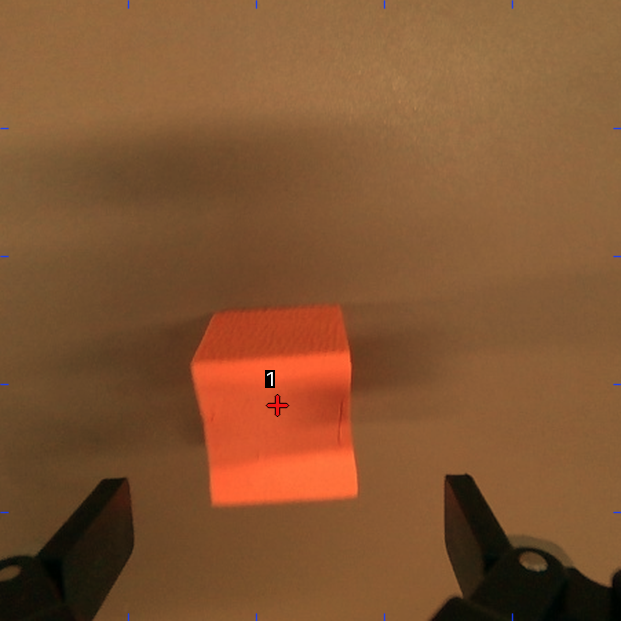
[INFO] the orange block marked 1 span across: 5.8 centimetres
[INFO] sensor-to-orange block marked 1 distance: 20.7 centimetres
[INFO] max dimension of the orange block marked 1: 8.5 centimetres
